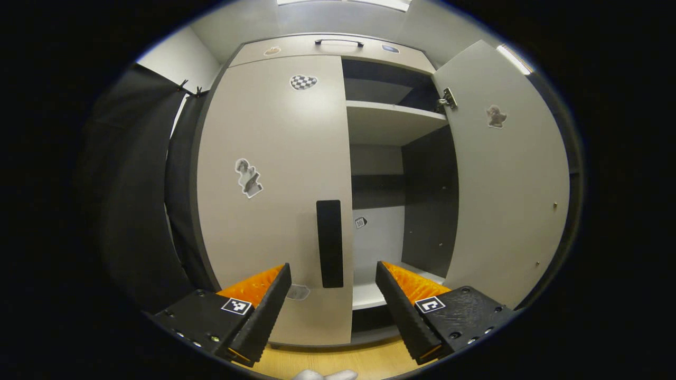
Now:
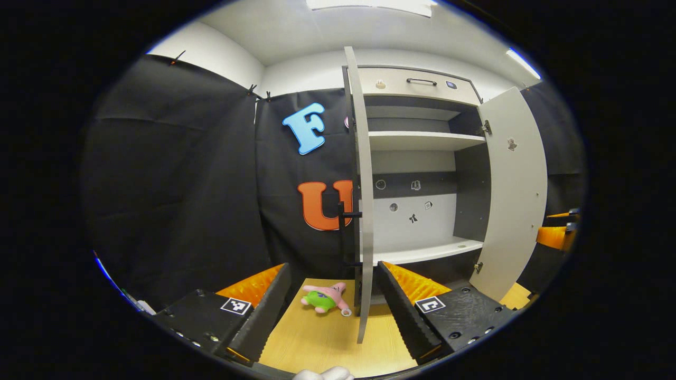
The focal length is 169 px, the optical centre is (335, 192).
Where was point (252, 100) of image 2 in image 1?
[180, 96]
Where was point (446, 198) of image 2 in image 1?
[389, 213]
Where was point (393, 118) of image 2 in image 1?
hidden
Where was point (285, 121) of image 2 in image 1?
hidden
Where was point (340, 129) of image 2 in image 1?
hidden
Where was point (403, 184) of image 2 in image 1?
hidden
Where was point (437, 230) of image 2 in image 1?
[373, 254]
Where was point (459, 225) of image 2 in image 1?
[408, 251]
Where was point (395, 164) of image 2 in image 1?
hidden
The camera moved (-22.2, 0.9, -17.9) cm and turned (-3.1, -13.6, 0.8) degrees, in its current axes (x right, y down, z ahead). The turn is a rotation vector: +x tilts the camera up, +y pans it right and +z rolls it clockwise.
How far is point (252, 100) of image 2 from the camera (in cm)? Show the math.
In image 1: (180, 96)
Lens distortion: too large to triangulate
Depth by eye ≈ 78.8 cm
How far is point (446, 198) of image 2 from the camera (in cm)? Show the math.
In image 1: (389, 213)
Lens distortion: too large to triangulate
Depth by eye ≈ 66.4 cm
